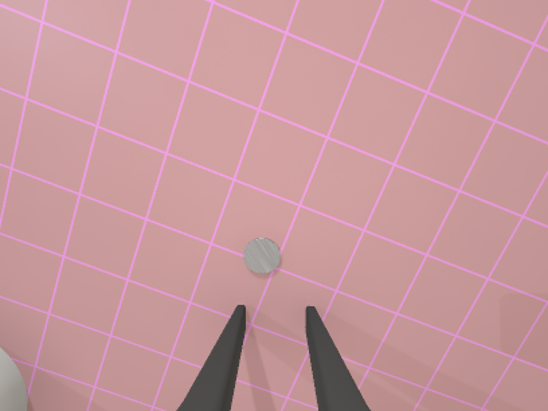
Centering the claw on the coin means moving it 0.7 centimeters to the left and 3.4 centimeters up.
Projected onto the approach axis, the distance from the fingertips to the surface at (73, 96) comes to 0.6 centimeters.
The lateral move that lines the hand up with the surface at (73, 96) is 9.4 centimeters to the left.
